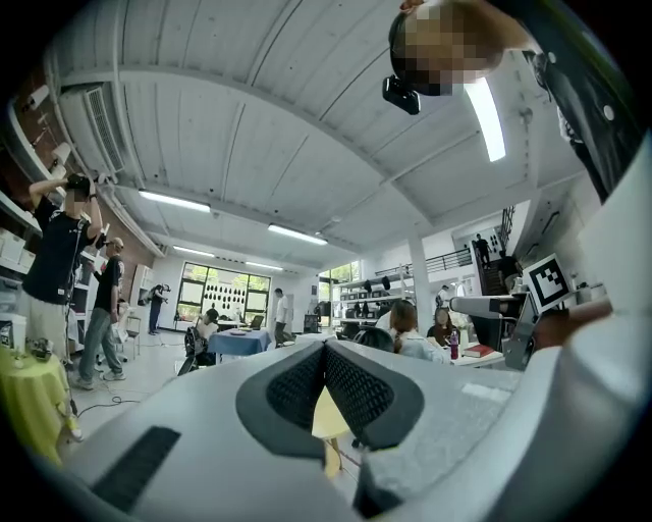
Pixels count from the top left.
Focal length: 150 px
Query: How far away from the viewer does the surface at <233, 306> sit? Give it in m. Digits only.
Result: 5.291
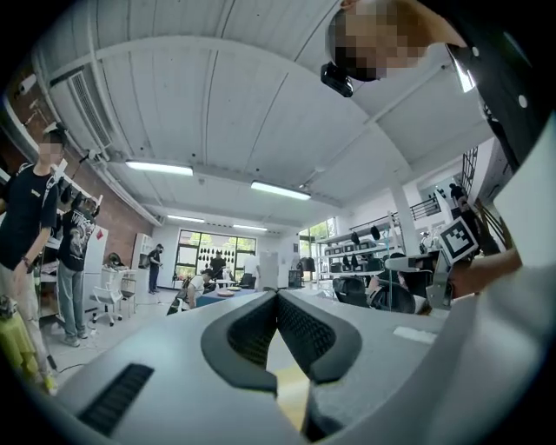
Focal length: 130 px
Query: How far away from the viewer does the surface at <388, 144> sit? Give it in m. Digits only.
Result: 1.402
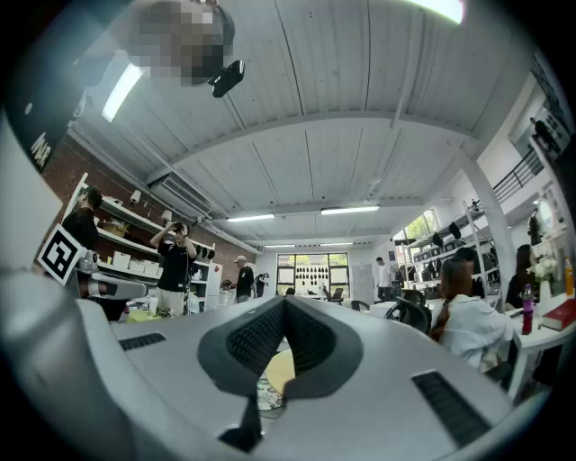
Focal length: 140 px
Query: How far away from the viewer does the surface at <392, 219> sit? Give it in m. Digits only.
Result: 3.636
